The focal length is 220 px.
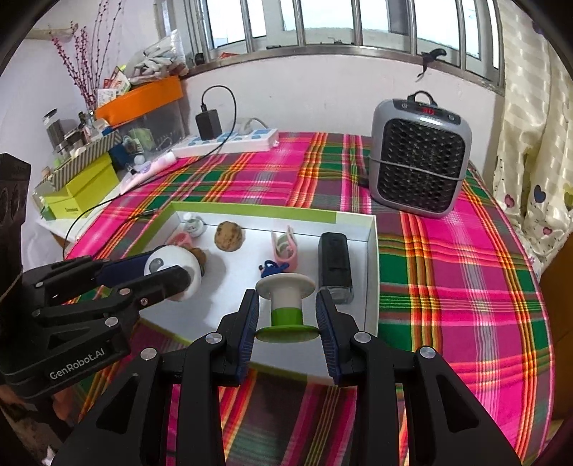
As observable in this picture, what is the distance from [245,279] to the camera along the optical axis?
0.201m

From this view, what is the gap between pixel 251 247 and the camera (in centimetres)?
22.7

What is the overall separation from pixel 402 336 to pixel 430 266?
83mm

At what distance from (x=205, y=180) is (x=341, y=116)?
378mm

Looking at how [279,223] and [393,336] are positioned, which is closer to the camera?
[393,336]

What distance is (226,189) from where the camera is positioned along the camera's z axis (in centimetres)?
31.7

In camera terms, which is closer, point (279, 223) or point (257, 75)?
point (279, 223)

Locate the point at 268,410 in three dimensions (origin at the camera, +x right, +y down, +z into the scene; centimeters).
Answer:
(-1.1, 11.8, 12.0)

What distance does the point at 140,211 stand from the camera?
0.314 meters

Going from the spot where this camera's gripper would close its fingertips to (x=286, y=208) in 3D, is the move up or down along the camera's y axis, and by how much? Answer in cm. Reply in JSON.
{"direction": "up", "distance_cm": 6.8}

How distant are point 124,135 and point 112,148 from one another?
2.05 inches

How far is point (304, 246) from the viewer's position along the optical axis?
0.221m

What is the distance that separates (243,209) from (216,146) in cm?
27.5

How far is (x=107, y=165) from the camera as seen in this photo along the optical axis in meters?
0.387

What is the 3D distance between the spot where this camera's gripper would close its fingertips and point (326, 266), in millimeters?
59

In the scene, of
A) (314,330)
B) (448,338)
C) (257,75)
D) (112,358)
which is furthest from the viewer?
(257,75)

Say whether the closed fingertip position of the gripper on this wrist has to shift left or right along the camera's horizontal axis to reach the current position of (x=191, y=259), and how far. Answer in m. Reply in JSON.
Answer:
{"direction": "left", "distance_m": 0.069}

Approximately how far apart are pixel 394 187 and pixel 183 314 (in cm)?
25.6

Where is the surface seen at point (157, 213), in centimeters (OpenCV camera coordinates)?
(-19.7, -4.2, 29.9)

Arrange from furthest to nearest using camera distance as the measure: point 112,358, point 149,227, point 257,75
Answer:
1. point 257,75
2. point 149,227
3. point 112,358

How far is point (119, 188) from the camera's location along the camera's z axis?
0.416 meters

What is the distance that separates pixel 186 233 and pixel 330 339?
203mm

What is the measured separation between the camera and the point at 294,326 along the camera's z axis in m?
0.096

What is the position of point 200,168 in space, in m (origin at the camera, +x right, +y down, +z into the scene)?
(-0.167, -0.142, 0.395)

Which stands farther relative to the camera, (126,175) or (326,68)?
(126,175)

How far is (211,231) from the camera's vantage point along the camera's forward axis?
0.824 feet

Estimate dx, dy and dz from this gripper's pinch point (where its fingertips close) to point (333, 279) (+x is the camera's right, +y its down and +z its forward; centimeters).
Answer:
(3.7, -0.6, 3.7)
